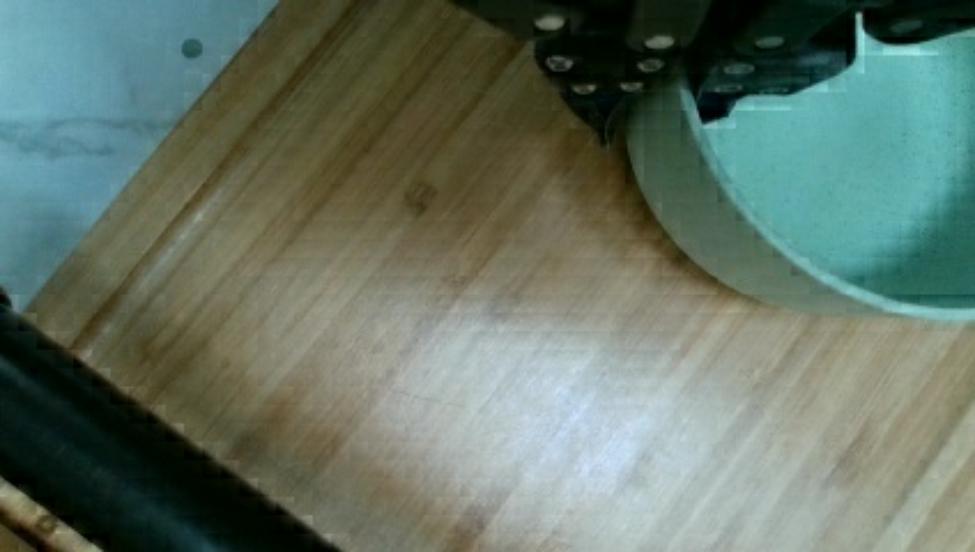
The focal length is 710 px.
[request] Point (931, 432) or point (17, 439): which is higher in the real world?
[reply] Point (17, 439).
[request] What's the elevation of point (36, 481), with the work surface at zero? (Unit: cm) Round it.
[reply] Approx. 7 cm.
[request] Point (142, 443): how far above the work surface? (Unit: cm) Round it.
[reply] Approx. 7 cm.
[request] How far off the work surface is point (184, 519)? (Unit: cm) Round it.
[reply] Approx. 7 cm.
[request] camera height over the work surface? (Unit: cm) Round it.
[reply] Approx. 19 cm.
